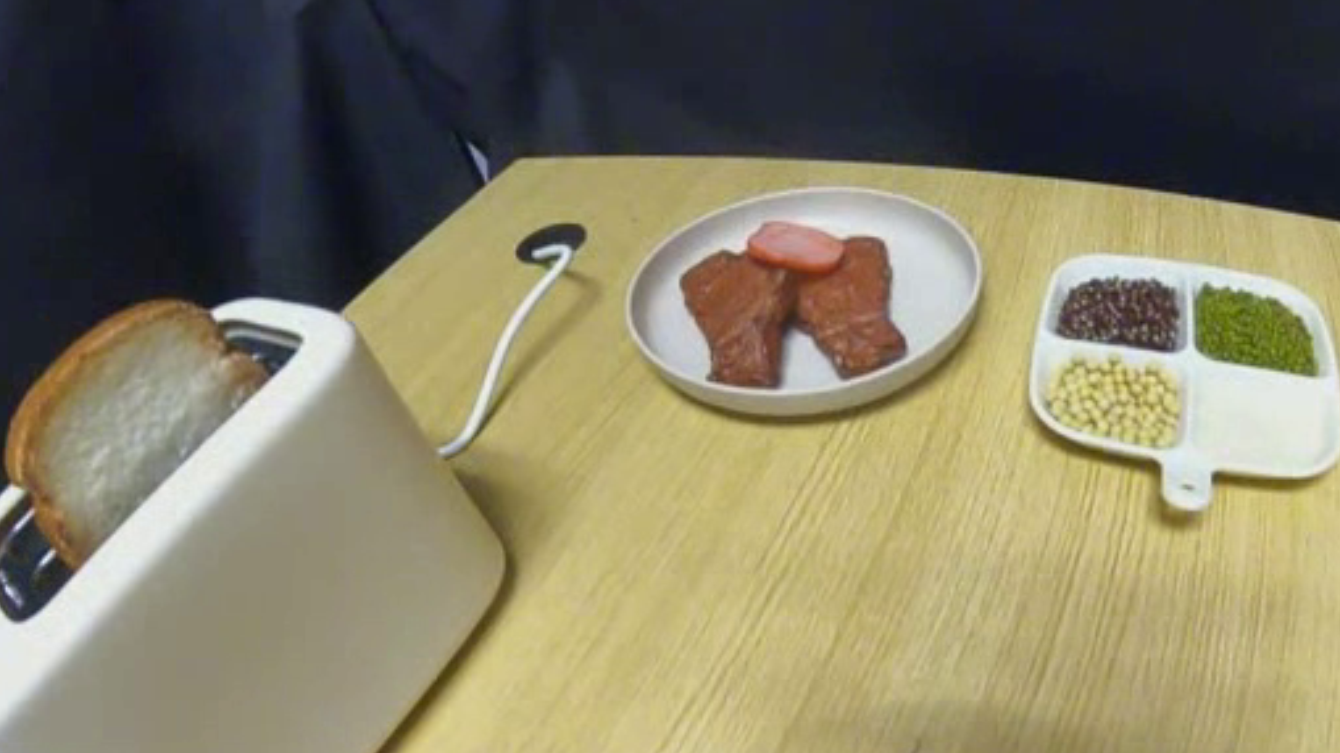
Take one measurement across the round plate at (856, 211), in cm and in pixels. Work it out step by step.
True span ≈ 20.9 cm
Opposite edges: (627, 301), (978, 301)
Apparent span = 978 - 627 = 351 px
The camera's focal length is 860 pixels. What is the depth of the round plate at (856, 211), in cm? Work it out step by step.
Distance from the camera = focal length × true span / apparent span = 860 × 20.9 / 351 = 51.2 cm
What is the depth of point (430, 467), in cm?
33.6
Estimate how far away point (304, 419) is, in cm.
27.3
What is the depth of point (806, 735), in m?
0.309
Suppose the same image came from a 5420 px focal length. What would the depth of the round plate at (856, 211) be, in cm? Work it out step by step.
Distance from the camera = focal length × true span / apparent span = 5420 × 20.9 / 351 = 322.7 cm
